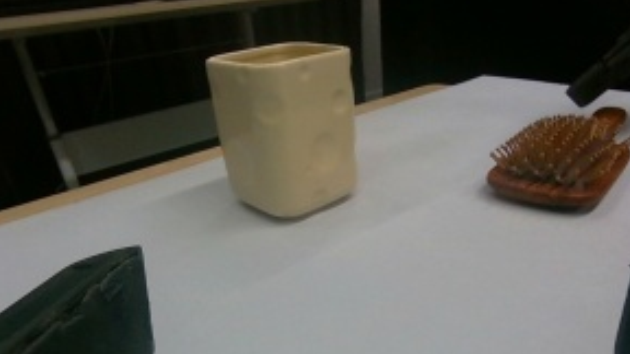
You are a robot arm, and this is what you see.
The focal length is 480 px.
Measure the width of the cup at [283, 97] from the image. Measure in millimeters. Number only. 95
